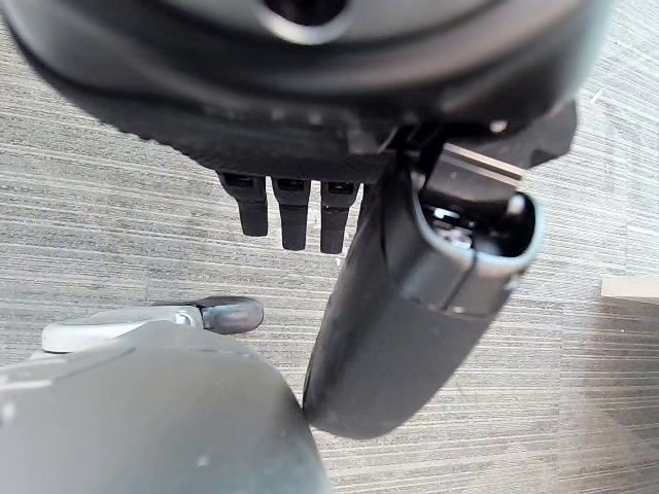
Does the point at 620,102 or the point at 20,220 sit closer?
the point at 20,220

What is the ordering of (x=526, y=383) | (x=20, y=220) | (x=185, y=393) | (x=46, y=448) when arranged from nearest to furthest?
1. (x=46, y=448)
2. (x=185, y=393)
3. (x=20, y=220)
4. (x=526, y=383)

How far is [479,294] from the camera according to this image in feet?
0.18

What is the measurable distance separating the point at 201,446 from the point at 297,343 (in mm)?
588

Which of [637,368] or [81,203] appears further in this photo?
[637,368]

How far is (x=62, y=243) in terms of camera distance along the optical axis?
568mm

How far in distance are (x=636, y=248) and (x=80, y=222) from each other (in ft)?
4.59

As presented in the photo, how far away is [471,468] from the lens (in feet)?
2.46

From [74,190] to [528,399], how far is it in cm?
111.0

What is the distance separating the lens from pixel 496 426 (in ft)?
2.53

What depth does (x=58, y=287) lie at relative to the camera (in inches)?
22.28

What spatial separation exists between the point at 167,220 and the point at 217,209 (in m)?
0.10

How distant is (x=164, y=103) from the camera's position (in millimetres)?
49

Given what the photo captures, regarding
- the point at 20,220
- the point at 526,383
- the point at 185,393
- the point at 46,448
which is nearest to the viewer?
the point at 46,448

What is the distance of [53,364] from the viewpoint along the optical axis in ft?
0.51

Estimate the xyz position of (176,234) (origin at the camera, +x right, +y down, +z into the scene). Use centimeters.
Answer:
(-32.7, -4.9, 61.1)

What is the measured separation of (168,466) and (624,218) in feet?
4.00

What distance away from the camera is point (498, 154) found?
5.4cm

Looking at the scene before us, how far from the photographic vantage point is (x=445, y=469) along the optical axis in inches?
28.78

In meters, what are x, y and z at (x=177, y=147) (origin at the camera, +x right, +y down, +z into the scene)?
(-0.035, -0.024, 0.066)

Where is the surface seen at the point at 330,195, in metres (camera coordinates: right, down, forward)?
(-0.005, -0.024, 0.116)

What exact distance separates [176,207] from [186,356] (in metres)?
0.57

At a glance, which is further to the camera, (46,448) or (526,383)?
(526,383)
